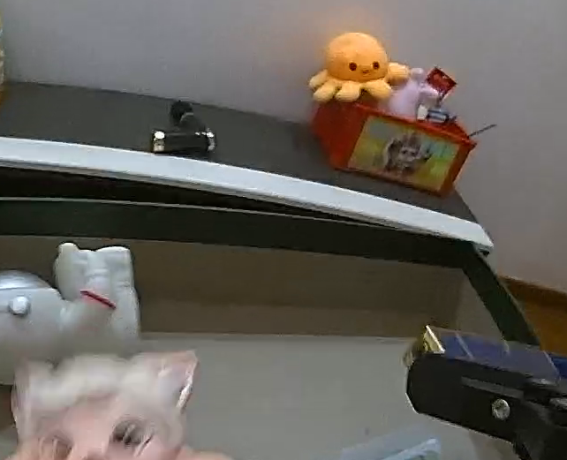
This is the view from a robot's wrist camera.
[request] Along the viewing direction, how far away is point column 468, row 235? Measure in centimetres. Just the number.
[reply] 117.7
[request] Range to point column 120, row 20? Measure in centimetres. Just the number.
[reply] 109.9
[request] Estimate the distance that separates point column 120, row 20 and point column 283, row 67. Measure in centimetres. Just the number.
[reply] 38.0
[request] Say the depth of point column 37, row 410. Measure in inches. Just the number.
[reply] 3.9
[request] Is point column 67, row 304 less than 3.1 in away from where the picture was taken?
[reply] Nope
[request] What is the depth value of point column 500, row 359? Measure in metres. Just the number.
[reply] 0.147
